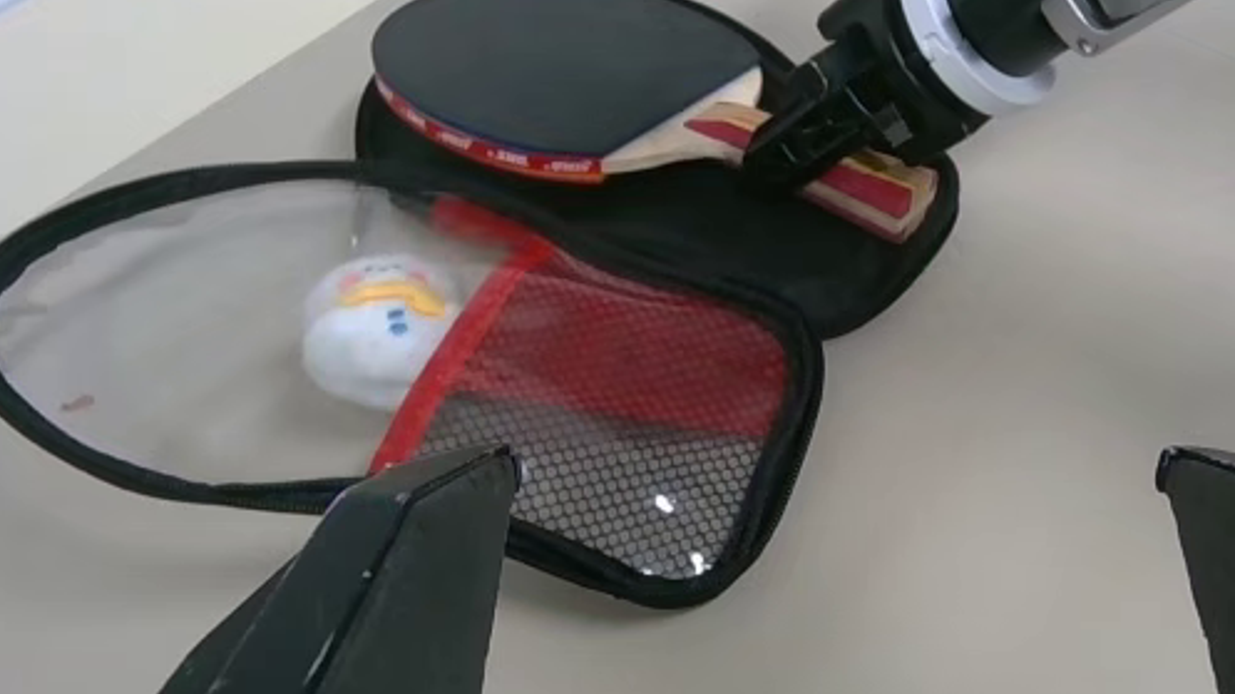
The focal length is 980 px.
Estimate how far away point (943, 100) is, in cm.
30.0
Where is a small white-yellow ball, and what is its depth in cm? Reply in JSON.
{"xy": [376, 324], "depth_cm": 31.0}
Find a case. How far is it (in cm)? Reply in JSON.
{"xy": [619, 406], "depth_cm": 29.2}
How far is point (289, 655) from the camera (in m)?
0.062
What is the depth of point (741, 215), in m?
0.356
